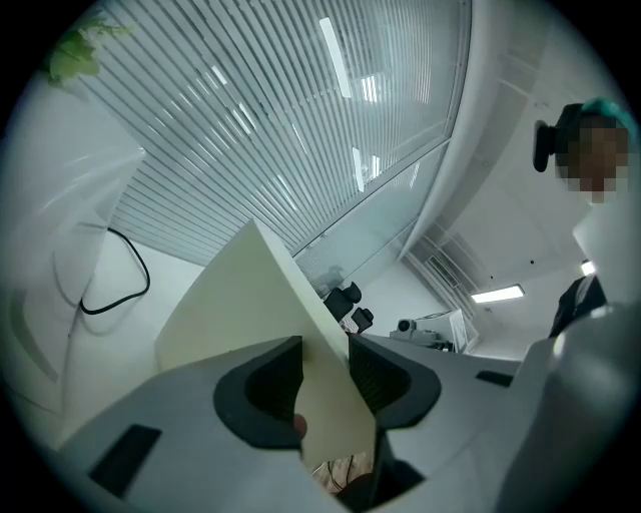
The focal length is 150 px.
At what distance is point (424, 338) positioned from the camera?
0.544ft

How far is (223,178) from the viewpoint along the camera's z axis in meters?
0.324

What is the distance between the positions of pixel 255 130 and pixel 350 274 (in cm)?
157.1

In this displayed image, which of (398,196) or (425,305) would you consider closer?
(398,196)

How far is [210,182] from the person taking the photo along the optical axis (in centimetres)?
30.8

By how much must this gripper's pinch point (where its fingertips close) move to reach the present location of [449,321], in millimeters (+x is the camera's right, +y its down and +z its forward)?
(151, 26, 38)

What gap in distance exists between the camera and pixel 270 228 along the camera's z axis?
1.846 ft

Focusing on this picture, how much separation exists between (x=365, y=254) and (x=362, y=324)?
1.966 meters

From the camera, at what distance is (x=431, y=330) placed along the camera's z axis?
0.171 metres

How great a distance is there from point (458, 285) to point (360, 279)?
7.629ft

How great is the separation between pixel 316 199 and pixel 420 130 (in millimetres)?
688

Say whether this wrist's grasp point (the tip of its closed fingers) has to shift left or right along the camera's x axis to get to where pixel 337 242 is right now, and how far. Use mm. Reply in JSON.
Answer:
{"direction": "right", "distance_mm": 90}

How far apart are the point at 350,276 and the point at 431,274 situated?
2438 mm

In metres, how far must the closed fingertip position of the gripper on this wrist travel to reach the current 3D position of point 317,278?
1.105

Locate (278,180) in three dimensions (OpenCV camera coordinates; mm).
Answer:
(-132, -240, 432)

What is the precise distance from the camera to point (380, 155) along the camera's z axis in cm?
58.4

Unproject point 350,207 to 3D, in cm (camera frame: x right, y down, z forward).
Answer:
(14.8, -26.0, 75.7)

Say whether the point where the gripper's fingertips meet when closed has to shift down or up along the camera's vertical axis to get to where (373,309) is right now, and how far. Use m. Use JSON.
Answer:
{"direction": "down", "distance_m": 1.145}

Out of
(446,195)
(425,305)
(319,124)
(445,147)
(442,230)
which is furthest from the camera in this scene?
(425,305)

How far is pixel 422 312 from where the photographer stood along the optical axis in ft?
10.220

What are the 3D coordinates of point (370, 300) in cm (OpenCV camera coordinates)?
(113.8, 99.5, 338.9)

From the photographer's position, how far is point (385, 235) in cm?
143.5

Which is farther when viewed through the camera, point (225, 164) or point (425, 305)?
point (425, 305)

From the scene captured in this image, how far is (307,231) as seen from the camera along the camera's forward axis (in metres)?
0.718

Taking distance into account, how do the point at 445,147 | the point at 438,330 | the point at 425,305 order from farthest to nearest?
the point at 425,305
the point at 445,147
the point at 438,330

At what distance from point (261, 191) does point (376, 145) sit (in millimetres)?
498

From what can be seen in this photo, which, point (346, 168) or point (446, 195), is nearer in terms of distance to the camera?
point (346, 168)
